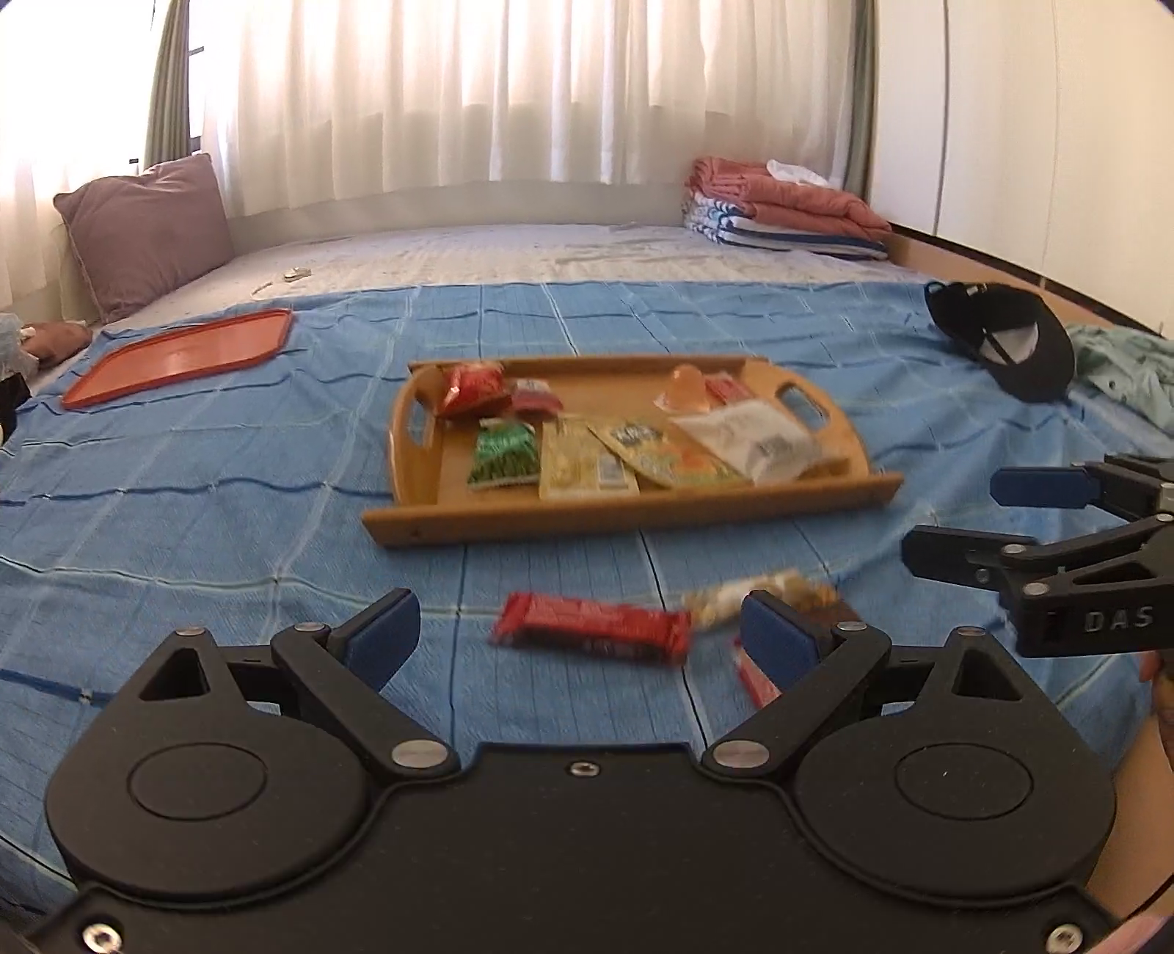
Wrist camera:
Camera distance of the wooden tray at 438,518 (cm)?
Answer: 31.6 centimetres
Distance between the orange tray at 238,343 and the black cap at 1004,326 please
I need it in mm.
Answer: 1210 millimetres
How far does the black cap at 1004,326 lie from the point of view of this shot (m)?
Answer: 0.711 metres
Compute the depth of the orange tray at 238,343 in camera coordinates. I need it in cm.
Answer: 65.7 centimetres
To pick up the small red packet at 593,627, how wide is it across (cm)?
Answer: 2.6 centimetres
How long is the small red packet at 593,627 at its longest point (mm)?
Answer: 96 millimetres
